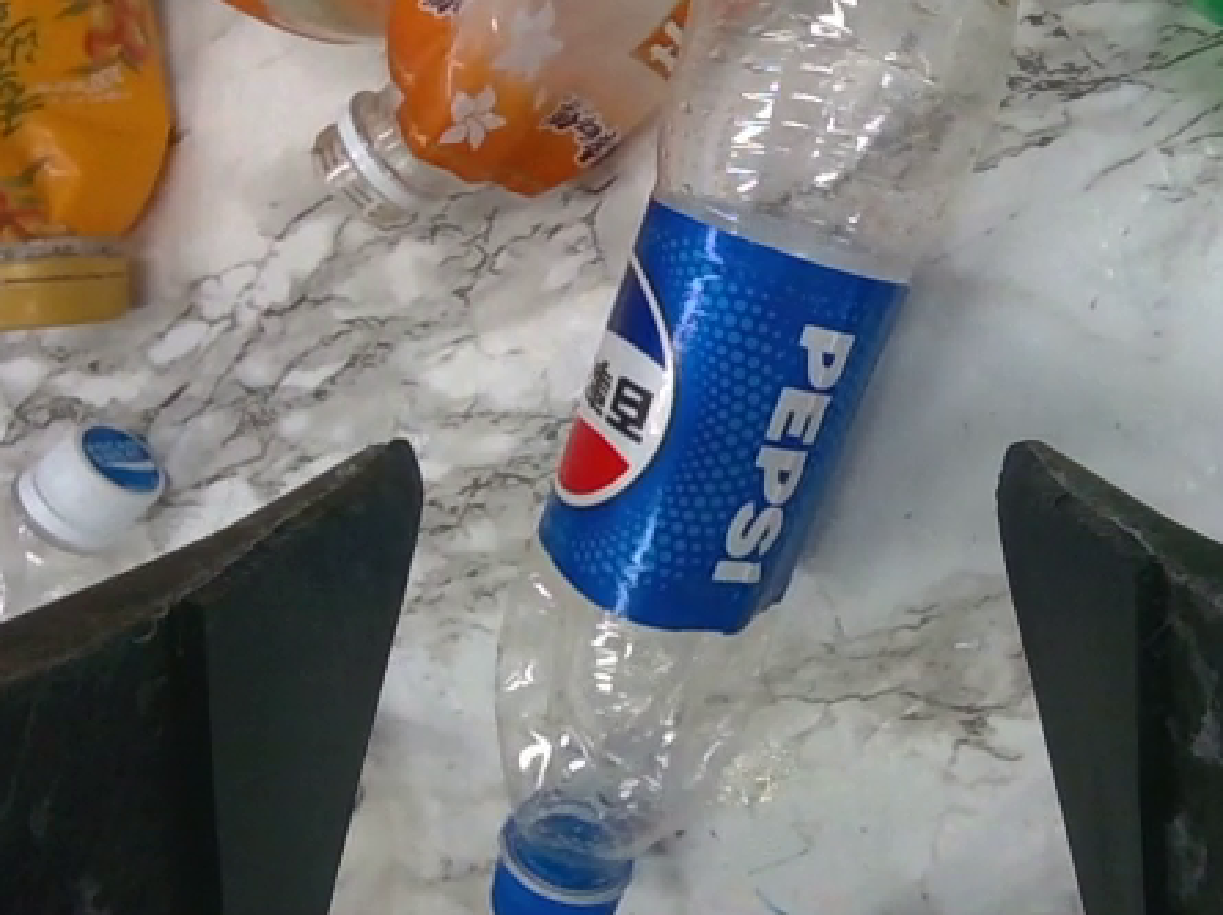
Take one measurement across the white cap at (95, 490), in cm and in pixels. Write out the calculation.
Real size ≈ 2.9 cm
Edge pixels: (55, 447), (127, 526)
Size in the image = √((127 - 55)² + (526 - 447)²) = 107 px
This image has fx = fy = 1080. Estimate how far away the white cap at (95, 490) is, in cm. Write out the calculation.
Depth = focal length · real size / size in the image = 1080 · 2.9 / 107 = 29.3 cm
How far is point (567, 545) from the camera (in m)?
0.212
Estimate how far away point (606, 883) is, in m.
0.238
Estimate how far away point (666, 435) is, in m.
0.199
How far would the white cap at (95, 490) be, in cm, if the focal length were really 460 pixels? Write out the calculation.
Depth = focal length · real size / size in the image = 460 · 2.9 / 107 = 12.5 cm
